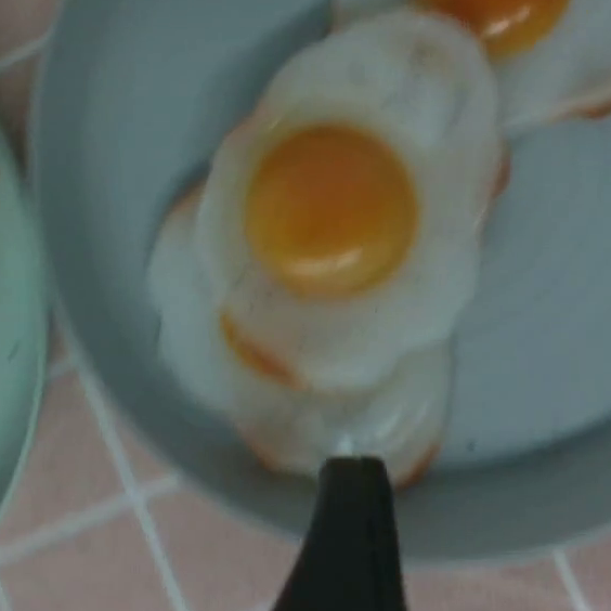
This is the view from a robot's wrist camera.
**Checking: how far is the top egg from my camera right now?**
About 227 mm.

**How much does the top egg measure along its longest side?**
About 94 mm.

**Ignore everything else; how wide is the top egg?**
About 66 mm.

